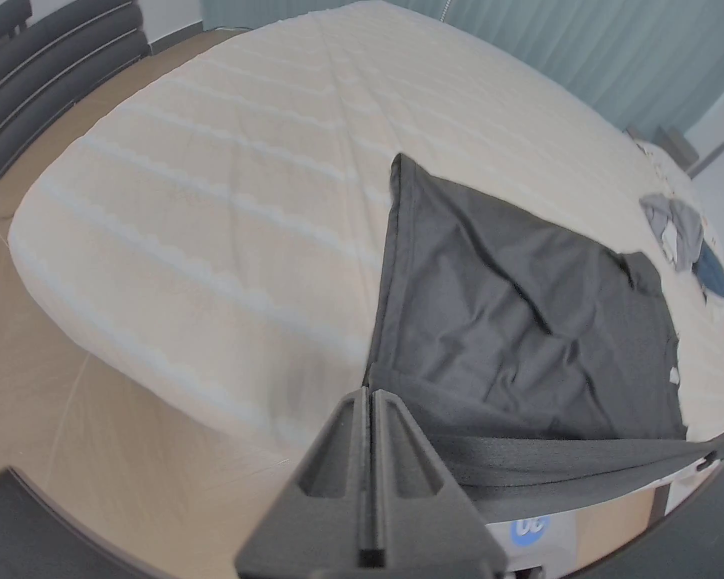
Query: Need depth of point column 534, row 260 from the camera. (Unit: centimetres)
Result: about 25.9 centimetres
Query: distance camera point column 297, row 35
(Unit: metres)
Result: about 0.396 metres
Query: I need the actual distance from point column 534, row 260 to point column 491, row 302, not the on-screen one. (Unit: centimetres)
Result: about 9.2 centimetres
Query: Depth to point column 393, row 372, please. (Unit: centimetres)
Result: about 18.7 centimetres
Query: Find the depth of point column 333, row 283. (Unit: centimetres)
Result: about 21.3 centimetres
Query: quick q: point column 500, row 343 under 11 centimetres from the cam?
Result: no
